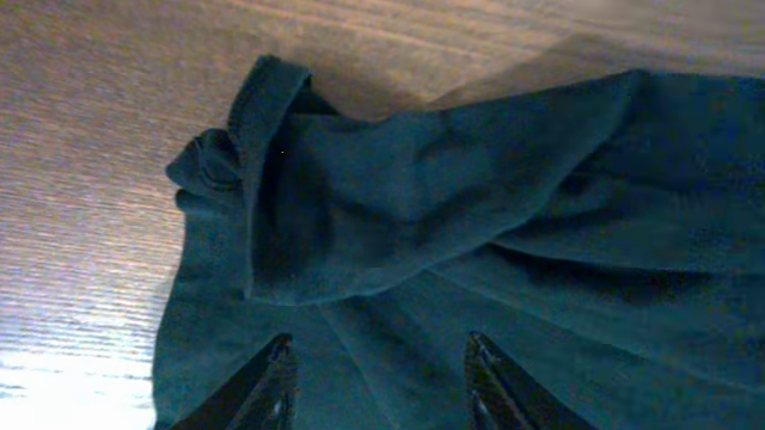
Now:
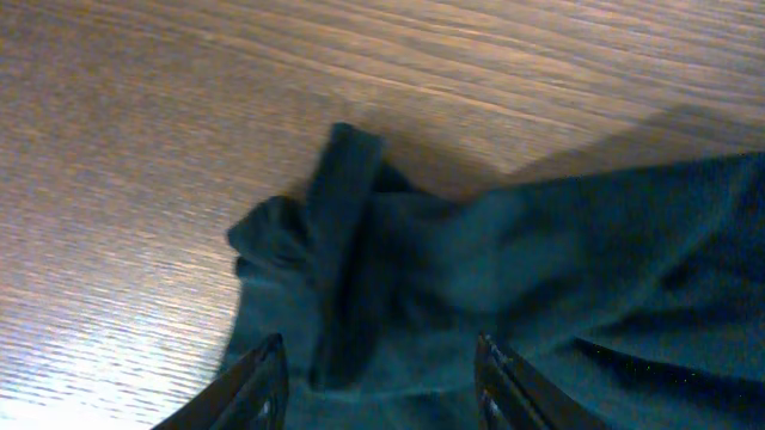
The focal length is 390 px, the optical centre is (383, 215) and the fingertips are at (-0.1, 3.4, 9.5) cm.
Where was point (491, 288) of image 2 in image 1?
[412, 199]
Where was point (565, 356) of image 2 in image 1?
[482, 258]
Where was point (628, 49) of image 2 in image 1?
out of view
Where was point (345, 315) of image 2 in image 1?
[274, 225]
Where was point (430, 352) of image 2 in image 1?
[359, 258]
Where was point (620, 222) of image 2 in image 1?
[524, 136]
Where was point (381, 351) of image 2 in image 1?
[314, 259]
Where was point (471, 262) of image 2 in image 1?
[393, 175]
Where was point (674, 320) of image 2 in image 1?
[572, 222]
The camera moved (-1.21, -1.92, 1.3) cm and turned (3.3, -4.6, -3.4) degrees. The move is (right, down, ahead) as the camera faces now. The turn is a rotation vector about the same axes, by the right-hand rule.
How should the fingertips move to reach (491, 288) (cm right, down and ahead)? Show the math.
Same point in image 1: (412, 199)
Lens distortion: small
With the camera's turn undone = (412, 199) rotated by (-3.3, 4.6, 3.4) degrees = (444, 224)
Parallax in y = 224 - 288 = -64 px
Pixels from centre = 224 - 215 = 9 px
Depth = (focal length * move down - pixels from centre * move ahead) / parallax = (390 * (-1.92) - 9 * 1.3) / (-64) = (-748.8 - 11.7) / (-64) = -760.5 / (-64) = 11.9 cm
Right of the camera = (x - centre x) * depth / focal length = (491 - 383) * 11.9 / 390 = 3.3 cm
Down from the camera = (y - centre y) * depth / focal length = (288 - 215) * 11.9 / 390 = 2.2 cm
From the fingertips = (right, down, depth) - fingertips = (3.3, 2.2, 11.9) - (-0.1, 3.4, 9.5) = (3.4, -1.2, 2.4) cm
Between the fingers? no
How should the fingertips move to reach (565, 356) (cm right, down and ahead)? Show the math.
Same point in image 1: (482, 258)
Lens distortion: small
With the camera's turn undone = (482, 258) rotated by (-3.3, 4.6, 3.4) degrees = (514, 289)
Parallax in y = 289 - 356 = -67 px
Pixels from centre = 289 - 215 = 74 px
Depth = (focal length * move down - pixels from centre * move ahead) / parallax = (390 * (-1.92) - 74 * 1.3) / (-67) = (-748.8 - 96.2) / (-67) = -845 / (-67) = 12.6 cm
Right of the camera = (x - centre x) * depth / focal length = (565 - 383) * 12.6 / 390 = 5.9 cm
Down from the camera = (y - centre y) * depth / focal length = (356 - 215) * 12.6 / 390 = 4.6 cm
From the fingertips = (right, down, depth) - fingertips = (5.9, 4.6, 12.6) - (-0.1, 3.4, 9.5) = (6.0, 1.2, 3.1) cm
Between the fingers? no
